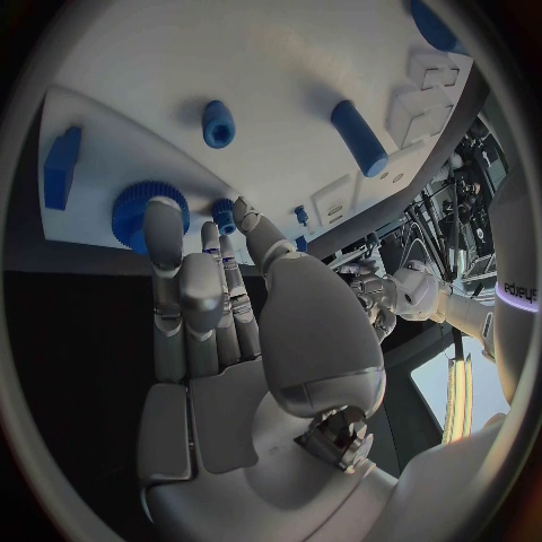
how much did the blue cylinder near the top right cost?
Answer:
i can't tell its price from the photo.
Please report the distance between the lens and the blue knurled wheel at (x=133, y=211). [cm]
Answer:
7.3 cm
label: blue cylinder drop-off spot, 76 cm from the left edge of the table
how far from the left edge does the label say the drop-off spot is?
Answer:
the label says it's 76 cm from the left edge of the table.
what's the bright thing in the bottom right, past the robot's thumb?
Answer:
it looks like a lit light panel with a yellowish glowing strip.
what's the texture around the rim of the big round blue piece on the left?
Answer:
small ridges or teeth
So how far away from us is the small blue peg at (x=223, y=211) in this picture (cm)?
Answer:
11.9 cm
